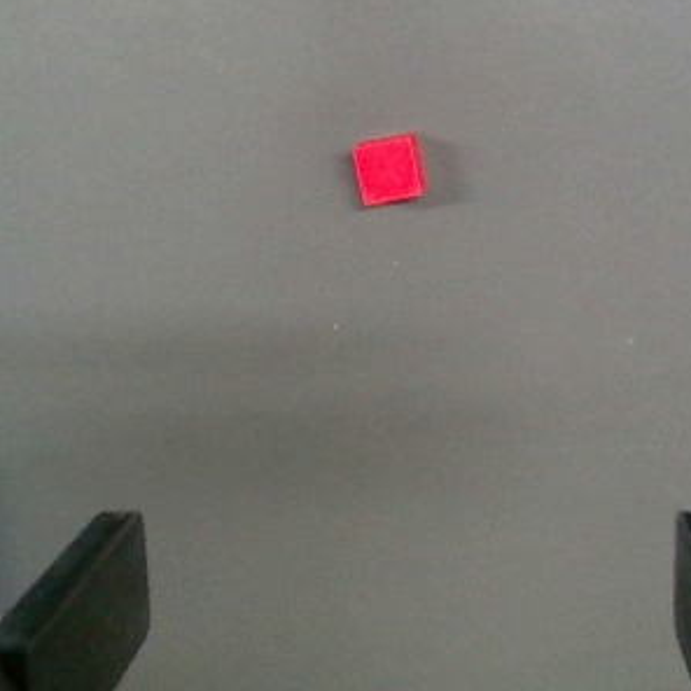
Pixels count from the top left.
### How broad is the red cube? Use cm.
3.9

